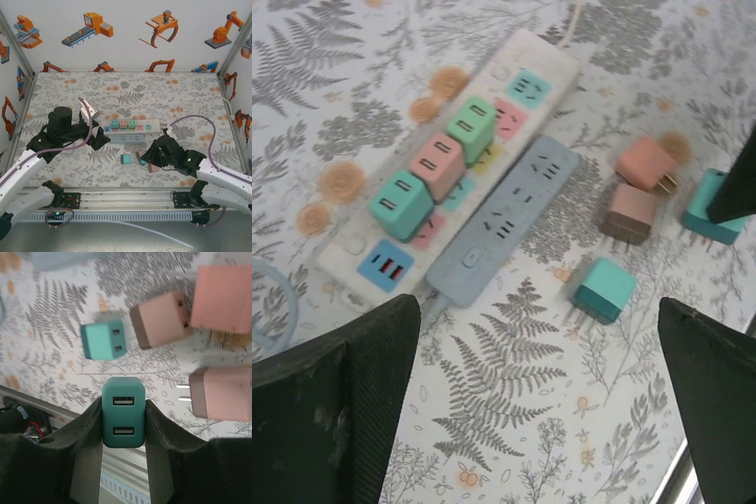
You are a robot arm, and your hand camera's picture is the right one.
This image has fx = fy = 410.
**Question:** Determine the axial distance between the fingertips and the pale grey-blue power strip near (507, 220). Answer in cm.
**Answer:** 16.7 centimetres from the fingertips.

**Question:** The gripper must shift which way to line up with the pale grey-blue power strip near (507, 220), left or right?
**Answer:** That's left.

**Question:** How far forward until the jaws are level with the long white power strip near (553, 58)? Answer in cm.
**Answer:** The long white power strip near (553, 58) is 32.5 centimetres ahead.

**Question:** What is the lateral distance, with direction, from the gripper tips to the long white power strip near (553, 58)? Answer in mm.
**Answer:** Estimate: 14 millimetres to the right.

